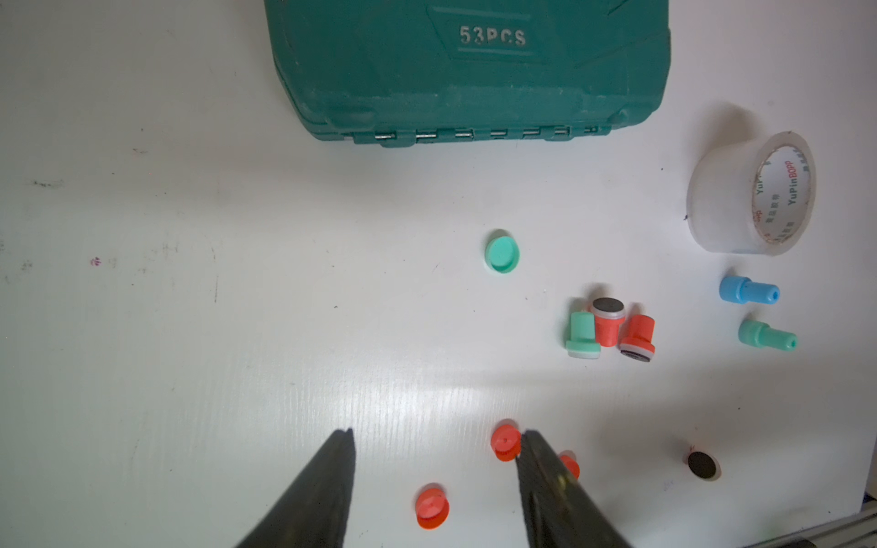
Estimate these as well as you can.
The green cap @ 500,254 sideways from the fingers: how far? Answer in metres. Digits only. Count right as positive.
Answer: +0.049
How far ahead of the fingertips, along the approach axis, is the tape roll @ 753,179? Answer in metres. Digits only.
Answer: 0.194
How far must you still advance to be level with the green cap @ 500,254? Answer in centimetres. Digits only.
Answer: 15.5
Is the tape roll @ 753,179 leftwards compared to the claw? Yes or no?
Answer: no
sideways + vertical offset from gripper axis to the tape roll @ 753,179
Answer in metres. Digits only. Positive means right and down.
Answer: +0.261, -0.039
